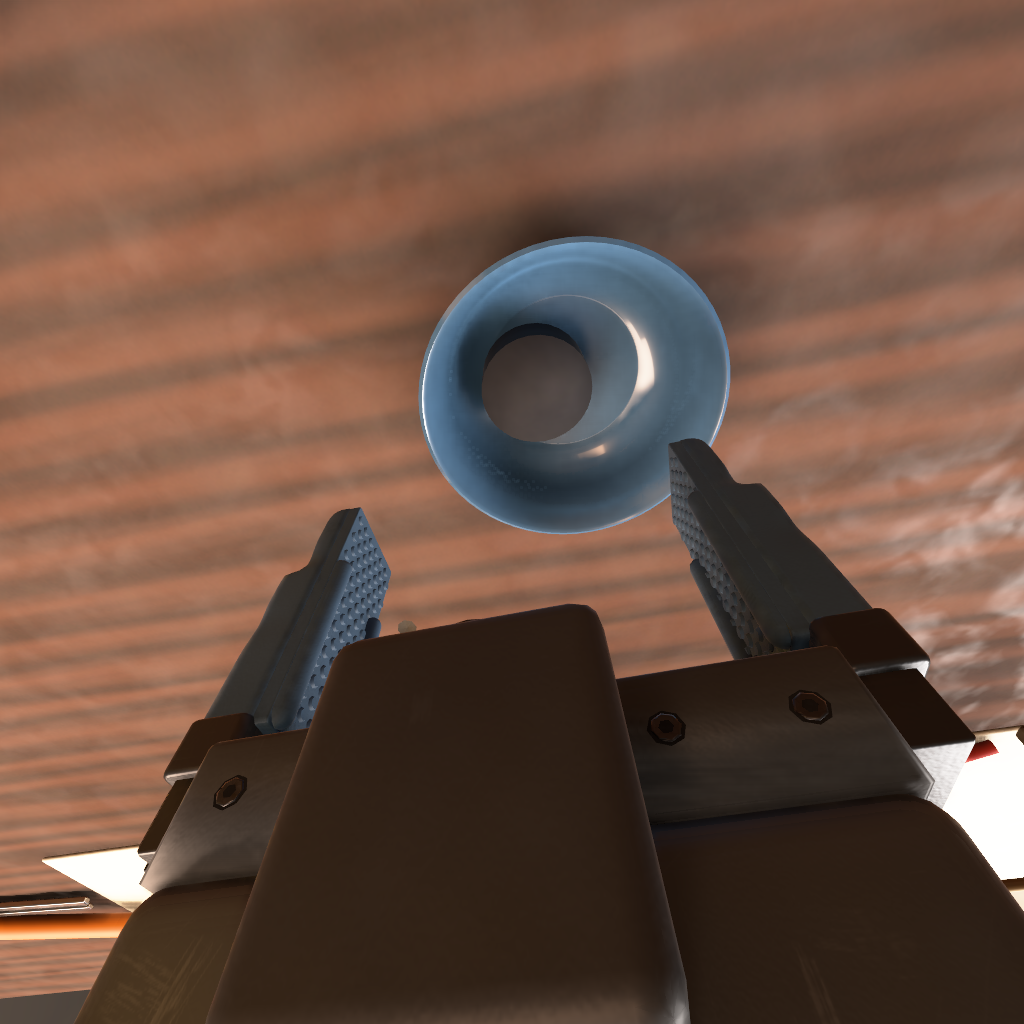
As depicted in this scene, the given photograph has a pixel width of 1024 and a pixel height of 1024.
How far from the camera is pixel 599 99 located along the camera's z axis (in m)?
0.167

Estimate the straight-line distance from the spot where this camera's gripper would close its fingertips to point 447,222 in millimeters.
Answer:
115

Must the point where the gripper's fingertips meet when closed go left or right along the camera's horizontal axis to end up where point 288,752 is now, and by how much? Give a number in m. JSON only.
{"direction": "left", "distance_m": 0.035}

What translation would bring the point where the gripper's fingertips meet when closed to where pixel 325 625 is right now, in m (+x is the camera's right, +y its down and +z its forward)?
(-0.045, 0.026, -0.043)

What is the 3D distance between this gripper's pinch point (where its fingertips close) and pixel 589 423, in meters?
0.085

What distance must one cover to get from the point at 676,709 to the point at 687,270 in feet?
0.608

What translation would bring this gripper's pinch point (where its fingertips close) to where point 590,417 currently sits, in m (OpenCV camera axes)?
(0.033, -0.043, 0.066)

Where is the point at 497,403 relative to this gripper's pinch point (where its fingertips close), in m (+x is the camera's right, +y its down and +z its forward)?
(-0.008, -0.043, 0.037)

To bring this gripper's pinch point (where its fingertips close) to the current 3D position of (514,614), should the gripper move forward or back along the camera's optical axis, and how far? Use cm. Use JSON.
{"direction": "back", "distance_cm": 10.2}

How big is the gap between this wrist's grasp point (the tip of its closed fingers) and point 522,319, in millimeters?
88

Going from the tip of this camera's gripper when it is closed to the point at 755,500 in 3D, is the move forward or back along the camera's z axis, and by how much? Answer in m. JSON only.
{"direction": "back", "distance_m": 0.045}

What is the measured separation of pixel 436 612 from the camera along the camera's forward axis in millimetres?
300

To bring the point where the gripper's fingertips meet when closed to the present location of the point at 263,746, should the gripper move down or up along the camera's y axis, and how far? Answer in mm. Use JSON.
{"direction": "down", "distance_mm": 35}

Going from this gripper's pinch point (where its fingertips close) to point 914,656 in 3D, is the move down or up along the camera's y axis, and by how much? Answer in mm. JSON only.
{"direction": "down", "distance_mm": 21}

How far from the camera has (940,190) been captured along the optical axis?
0.184 meters

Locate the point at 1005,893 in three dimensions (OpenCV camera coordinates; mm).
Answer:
(44, 34, 45)

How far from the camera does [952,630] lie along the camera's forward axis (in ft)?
1.047

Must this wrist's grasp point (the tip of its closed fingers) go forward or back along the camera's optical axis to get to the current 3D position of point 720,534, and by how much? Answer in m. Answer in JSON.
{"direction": "back", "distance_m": 0.050}

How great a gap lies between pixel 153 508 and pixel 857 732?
11.77 inches

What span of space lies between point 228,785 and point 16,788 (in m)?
0.523
